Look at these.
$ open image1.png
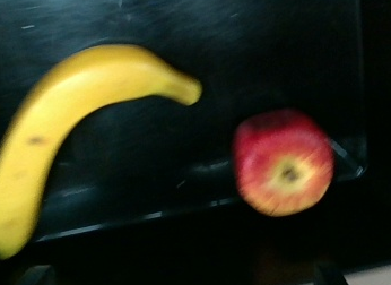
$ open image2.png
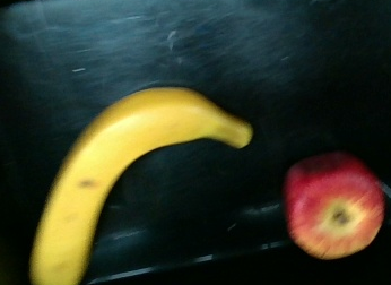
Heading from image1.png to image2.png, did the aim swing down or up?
up
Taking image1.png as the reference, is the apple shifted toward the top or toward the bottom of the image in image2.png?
toward the bottom
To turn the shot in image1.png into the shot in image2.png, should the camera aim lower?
no
